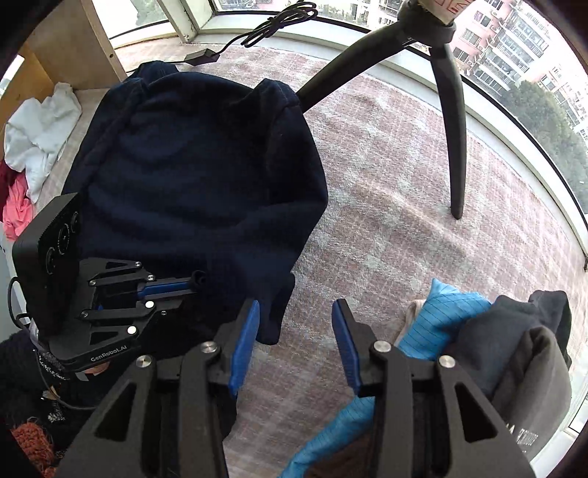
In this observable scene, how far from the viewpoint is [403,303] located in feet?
0.641

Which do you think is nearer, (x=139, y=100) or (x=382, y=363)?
(x=382, y=363)

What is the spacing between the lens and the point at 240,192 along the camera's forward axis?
0.211 meters

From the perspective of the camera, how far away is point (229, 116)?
0.209 meters

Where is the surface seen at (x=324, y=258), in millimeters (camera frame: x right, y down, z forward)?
(28, 15, 204)

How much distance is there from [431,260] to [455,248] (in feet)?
0.114

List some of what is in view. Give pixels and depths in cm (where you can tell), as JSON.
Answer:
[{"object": "black tripod leg", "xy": [451, 121]}, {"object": "pale carpet", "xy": [396, 191], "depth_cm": 20.4}, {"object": "dark navy sweater", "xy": [197, 176], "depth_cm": 21.3}, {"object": "curved window", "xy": [522, 74]}]

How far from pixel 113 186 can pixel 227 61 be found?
226 mm

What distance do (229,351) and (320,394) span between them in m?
0.172

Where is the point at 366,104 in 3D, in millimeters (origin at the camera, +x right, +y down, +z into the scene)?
(82, -154, 212)

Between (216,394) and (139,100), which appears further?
(139,100)

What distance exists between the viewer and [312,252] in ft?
0.674

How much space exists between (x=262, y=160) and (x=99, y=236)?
8.97 inches

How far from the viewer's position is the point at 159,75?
226 millimetres

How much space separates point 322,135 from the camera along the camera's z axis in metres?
0.213

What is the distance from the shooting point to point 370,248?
202mm

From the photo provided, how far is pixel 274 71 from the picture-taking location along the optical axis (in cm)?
22.3
